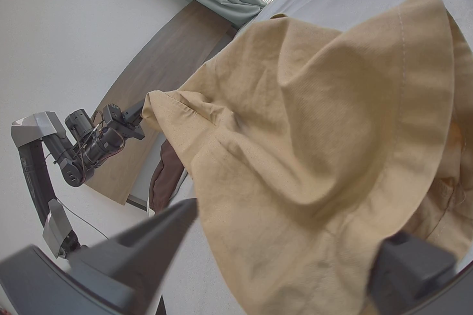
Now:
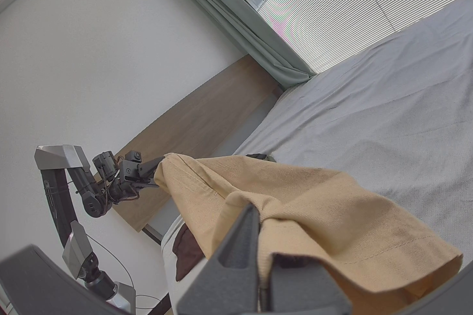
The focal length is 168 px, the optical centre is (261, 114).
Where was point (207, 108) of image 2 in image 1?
[160, 62]
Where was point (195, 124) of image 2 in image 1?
[151, 81]
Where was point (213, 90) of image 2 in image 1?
[162, 43]
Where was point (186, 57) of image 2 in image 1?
[129, 18]
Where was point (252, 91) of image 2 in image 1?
[205, 36]
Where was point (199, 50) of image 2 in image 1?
[141, 8]
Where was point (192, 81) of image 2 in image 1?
[139, 40]
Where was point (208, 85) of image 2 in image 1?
[156, 39]
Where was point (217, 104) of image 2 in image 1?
[169, 55]
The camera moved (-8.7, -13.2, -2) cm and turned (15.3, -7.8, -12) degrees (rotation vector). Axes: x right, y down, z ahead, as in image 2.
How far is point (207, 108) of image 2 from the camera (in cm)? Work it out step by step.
Match in image 1: (160, 62)
Lens distortion: too large to triangulate
Estimated depth ≈ 110.1 cm
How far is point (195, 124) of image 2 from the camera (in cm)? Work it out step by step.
Match in image 1: (151, 81)
Lens distortion: too large to triangulate
Estimated depth ≈ 102.6 cm
